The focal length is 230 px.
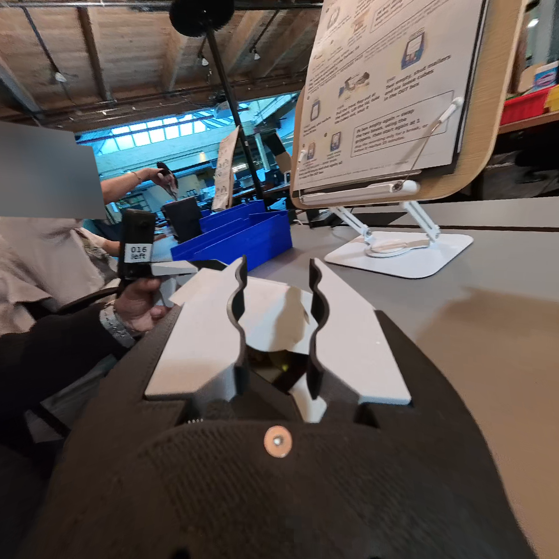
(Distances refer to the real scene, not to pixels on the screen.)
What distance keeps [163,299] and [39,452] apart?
9.44 inches

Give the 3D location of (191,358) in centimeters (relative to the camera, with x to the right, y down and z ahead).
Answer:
(-2.7, 2.4, 7.2)

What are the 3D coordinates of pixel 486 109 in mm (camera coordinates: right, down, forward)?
(200, -165, 227)

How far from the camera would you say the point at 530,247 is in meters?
0.334

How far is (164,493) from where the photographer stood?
0.140ft

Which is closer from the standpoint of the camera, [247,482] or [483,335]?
[247,482]

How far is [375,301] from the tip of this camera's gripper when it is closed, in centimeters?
22.8

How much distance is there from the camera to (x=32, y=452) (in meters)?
0.297

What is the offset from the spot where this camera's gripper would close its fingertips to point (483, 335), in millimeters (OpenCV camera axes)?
(201, 69, 79)

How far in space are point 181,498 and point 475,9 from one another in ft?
1.335

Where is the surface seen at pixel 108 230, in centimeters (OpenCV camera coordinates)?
(-132.2, -38.1, 181.0)

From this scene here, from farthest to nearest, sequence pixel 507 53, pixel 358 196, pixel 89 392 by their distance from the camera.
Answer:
pixel 89 392 > pixel 358 196 > pixel 507 53

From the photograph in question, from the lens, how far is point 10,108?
4.156 metres

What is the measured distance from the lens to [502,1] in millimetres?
212

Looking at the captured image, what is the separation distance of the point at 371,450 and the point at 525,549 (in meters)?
0.027

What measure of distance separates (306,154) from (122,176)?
0.991 m

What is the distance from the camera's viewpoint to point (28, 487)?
227mm

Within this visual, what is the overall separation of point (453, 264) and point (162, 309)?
17.28 inches

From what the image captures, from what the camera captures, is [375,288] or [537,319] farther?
[375,288]

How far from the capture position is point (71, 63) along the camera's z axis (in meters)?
3.775

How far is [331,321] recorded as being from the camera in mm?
86

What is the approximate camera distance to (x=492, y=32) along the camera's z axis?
0.716ft

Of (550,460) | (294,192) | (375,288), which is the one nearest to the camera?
(550,460)

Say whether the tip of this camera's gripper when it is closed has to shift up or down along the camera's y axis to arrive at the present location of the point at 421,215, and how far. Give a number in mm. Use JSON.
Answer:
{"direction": "up", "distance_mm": 84}

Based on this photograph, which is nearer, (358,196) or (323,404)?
(323,404)

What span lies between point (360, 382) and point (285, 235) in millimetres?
596

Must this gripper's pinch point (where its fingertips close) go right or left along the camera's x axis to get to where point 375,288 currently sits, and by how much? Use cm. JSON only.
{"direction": "right", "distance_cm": 14.7}
